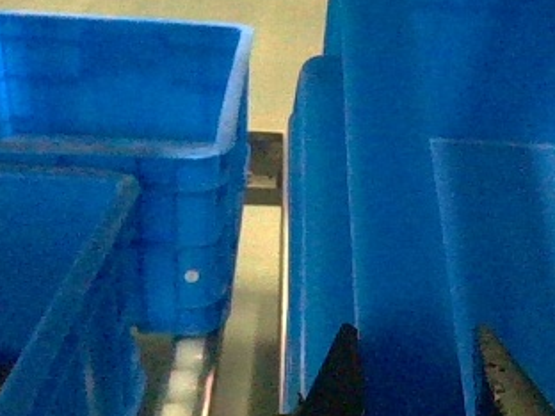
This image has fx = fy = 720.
distance from camera to the surface at (552, 217)? Give it in centimetres. Answer: Somewhere near 30.4 centimeters.
Is the surface at (381, 50) more distant from the camera than 5 centimeters? Answer: yes
i need the depth for the surface at (404, 164)
Give it in centimetres. Answer: Roughly 11.4 centimeters from the viewpoint.
Depth of the surface at (527, 187) from the viewer? Give it in centimetres. Answer: 31.3 centimeters.
